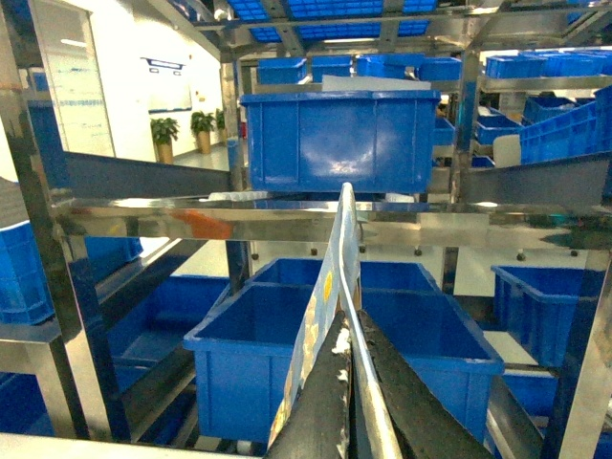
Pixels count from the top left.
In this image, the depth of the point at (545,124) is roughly 35.8 inches.
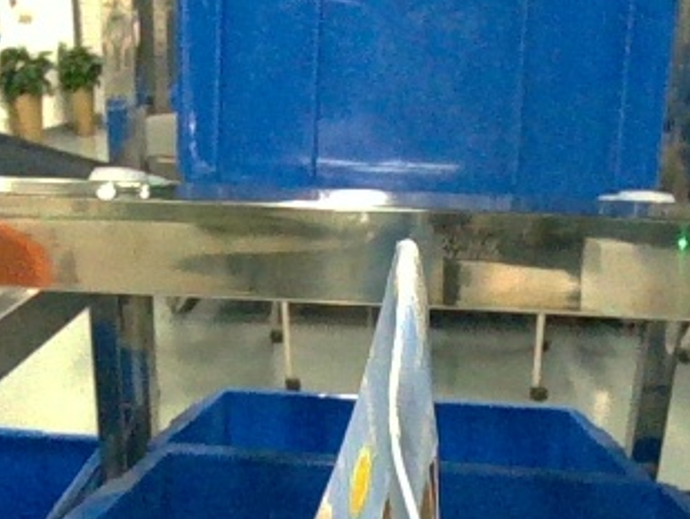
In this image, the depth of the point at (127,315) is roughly 45.2 inches.
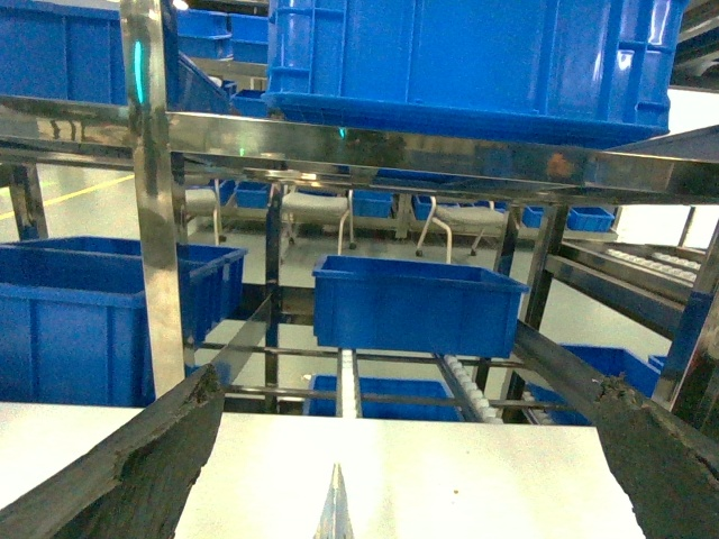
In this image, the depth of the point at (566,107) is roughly 17.2 inches.
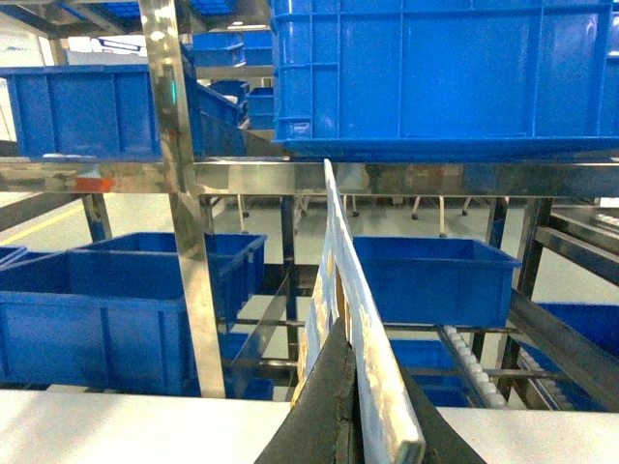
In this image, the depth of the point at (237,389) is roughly 25.9 inches.
